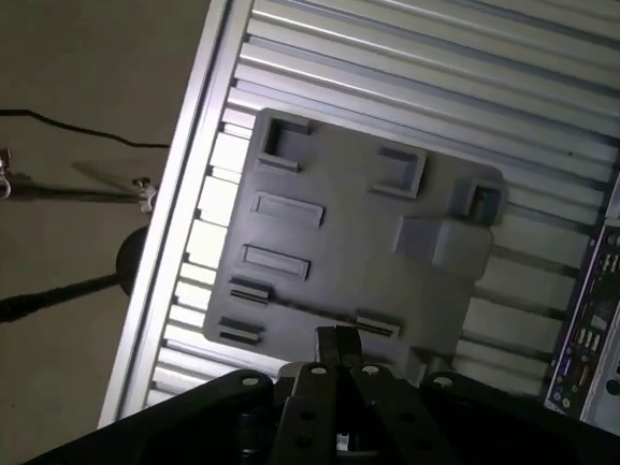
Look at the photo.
Q1. How far is the grey fixture plate @ [345, 237] to point [201, 364]? [cm] Roughly is fine. Leave out the unit.
A1. 17

Q2. What's the spatial distance between point [261, 450] and point [234, 207]? [cm] Roughly is fine. Leave out the unit.
A2. 27

Q3. distance from camera to point [144, 327]? [cm] Roughly is fine. Leave out the unit.
A3. 38

Q4. Which of point [261, 450] and point [400, 157] is at the front, depth-wise?
A4. point [261, 450]

Q5. How long would a straight line from point [384, 324] to point [368, 266] be? [cm] Roughly is fine. Leave out the unit.
A5. 5

Q6. Let me know the depth of the grey fixture plate @ [345, 237]. [cm] Roughly is fine. Leave out the unit.
A6. 36

Q7. Calculate the distance from point [144, 327] to point [400, 157]. [cm] Roughly is fine. Leave out the unit.
A7. 27

Q8. Tell me the distance from the viewpoint to point [234, 207]. [cm] Roughly is fine. Leave out the unit.
A8. 36

